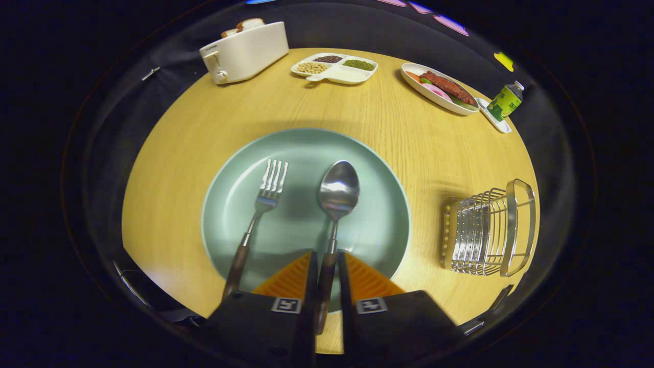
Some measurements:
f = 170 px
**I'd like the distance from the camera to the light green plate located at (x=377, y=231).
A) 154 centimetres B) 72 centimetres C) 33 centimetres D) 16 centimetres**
D

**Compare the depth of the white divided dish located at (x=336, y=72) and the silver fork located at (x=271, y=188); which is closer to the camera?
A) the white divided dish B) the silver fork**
B

